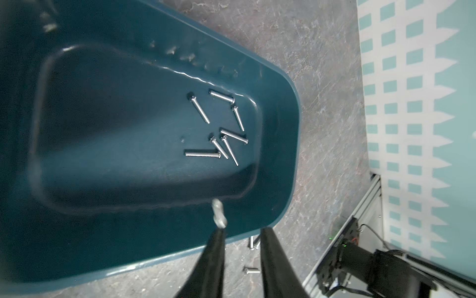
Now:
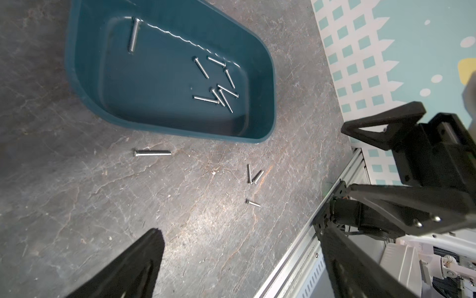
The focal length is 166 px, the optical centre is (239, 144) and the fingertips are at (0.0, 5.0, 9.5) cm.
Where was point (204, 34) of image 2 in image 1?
[206, 64]
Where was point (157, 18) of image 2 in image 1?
[133, 43]
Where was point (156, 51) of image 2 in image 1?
[132, 94]
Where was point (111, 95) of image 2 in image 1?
[52, 172]
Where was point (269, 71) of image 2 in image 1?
[294, 118]
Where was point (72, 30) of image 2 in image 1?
out of view
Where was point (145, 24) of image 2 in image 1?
[114, 53]
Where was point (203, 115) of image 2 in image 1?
[197, 175]
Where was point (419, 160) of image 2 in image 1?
out of view
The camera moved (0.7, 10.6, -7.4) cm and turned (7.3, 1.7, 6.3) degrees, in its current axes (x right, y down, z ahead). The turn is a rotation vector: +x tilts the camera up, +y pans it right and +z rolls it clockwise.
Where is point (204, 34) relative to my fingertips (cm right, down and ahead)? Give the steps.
Match in image 1: (206, 64)
Lens distortion: small
With the camera's turn undone = (206, 64) rotated by (-7.3, -1.7, -6.3) degrees = (196, 92)
Shift in y = 92 − 34 = 58 px
Pixels from centre = 92 − 144 = -52 px
Depth = (focal length × move down − pixels from centre × move ahead) ÷ shift = (166 × 10.6 − (-52) × (-7.4)) ÷ 58 = (1759.6 − 384.8) ÷ 58 = 1374.8 ÷ 58 = 23.7 cm
Right of the camera ≈ -5.1 cm
Down from the camera ≈ -14.6 cm
From the fingertips = (right, down, depth) − fingertips = (-5.1, -14.6, 23.7) − (0.0, 5.0, 9.5) = (-5.1, -19.6, 14.2) cm
If I closed now, would that point be between the fingertips? no
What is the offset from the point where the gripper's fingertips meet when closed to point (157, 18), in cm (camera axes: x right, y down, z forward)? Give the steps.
Match in image 1: (133, 43)
Lens distortion: small
With the camera's turn undone = (133, 43) rotated by (-7.3, -1.7, -6.3) degrees = (124, 80)
Shift in y = 80 − 18 = 62 px
Pixels from centre = 80 − 144 = -64 px
Depth = (focal length × move down − pixels from centre × move ahead) ÷ shift = (166 × 10.6 − (-64) × (-7.4)) ÷ 62 = (1759.6 − 473.6) ÷ 62 = 1286 ÷ 62 = 20.7 cm
Right of the camera ≈ -10.3 cm
Down from the camera ≈ -14.7 cm
From the fingertips = (right, down, depth) − fingertips = (-10.3, -14.7, 20.7) − (0.0, 5.0, 9.5) = (-10.3, -19.7, 11.2) cm
If I closed now, would that point be between the fingertips? no
